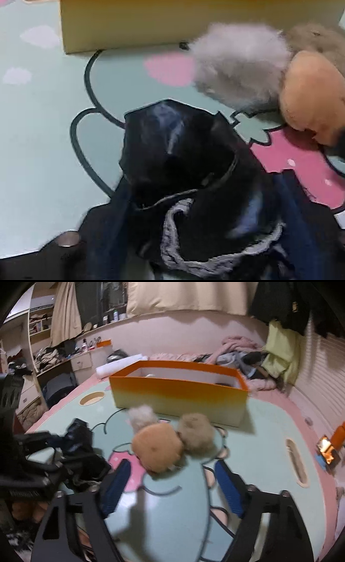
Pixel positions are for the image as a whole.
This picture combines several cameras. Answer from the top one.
Taking the spot at 232,136 as the reference, how far behind it is the grey-white fluffy pompom at pixel 242,63 in depth? I need it in centimetres. Just the number. 4.1
How much distance separates the camera from the spot at 28,229? I need it in centimetres. Just the number. 11.6
Would you say the spot at 219,37 sits under 7 cm away from the camera? Nope
